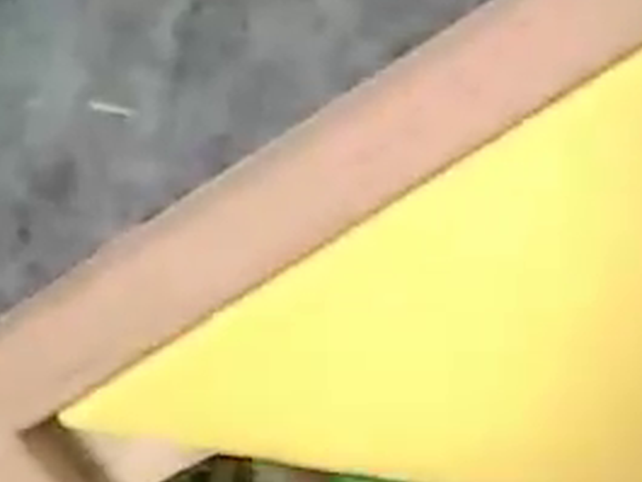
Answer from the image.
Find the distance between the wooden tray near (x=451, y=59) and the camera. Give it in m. 0.112
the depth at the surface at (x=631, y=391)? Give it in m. 0.123
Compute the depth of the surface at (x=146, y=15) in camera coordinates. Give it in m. 0.116
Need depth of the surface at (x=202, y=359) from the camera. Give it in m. 0.117
